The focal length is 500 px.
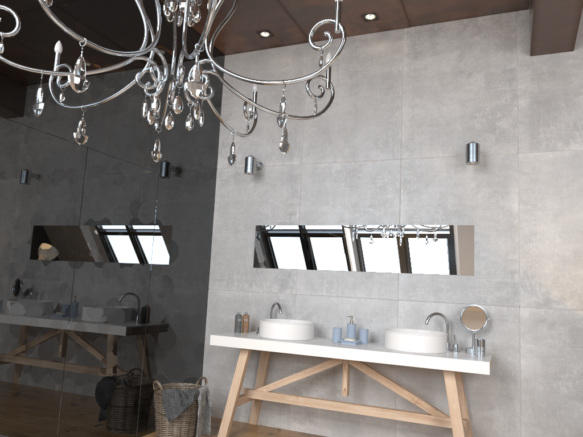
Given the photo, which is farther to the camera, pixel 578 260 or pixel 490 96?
pixel 490 96

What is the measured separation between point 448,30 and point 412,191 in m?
1.35

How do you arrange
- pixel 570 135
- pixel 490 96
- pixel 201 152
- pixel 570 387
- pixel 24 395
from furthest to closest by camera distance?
pixel 201 152 → pixel 490 96 → pixel 570 135 → pixel 570 387 → pixel 24 395

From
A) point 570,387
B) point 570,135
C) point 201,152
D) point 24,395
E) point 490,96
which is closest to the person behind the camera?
point 24,395

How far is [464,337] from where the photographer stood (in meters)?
3.72

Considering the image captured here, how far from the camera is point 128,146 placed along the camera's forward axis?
3.66m

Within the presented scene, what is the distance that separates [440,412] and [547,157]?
198 cm

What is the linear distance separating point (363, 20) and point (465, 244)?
1994 millimetres

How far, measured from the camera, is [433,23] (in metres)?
4.14

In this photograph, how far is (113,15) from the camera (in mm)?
3521

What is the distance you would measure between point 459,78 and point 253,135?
185cm

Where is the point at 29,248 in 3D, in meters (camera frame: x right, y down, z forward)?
(-1.50, 0.17, 2.89)

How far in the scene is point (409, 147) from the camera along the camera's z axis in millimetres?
4079

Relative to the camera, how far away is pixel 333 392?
4.03 m

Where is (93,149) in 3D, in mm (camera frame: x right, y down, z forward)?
(-1311, -455, 3347)

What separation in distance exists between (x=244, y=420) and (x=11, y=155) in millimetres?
2808

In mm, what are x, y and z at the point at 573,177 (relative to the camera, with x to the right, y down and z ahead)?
(2000, -293, 3587)

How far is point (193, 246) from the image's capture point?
4.41 meters

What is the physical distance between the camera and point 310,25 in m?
4.28

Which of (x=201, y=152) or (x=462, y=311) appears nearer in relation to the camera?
(x=462, y=311)

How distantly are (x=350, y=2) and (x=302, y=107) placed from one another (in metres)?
0.98

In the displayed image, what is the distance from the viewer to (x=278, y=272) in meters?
4.37

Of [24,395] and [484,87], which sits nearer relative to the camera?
[24,395]
